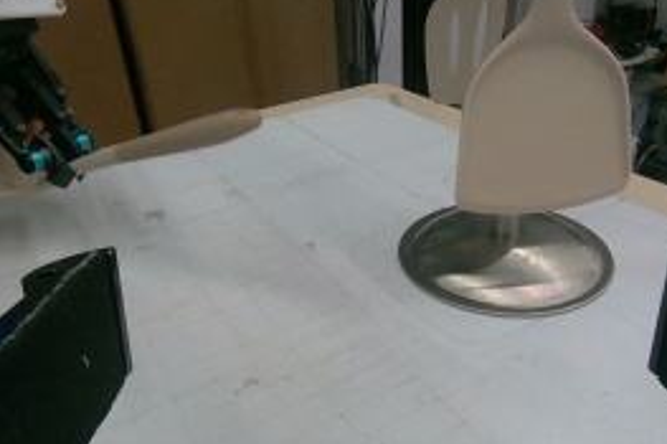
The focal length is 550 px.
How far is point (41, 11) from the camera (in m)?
0.375
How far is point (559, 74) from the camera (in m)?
0.286
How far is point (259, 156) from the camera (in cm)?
59.3
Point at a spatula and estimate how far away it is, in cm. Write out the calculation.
Pixel: (543, 120)
Edge pixels: (475, 78), (625, 78)
Span in pixels = 625 − 475 = 150 px
Actual span ≈ 7.8 cm
Distance = focal length × actual span / span in pixels = 550 × 7.8 / 150 = 28.6 cm
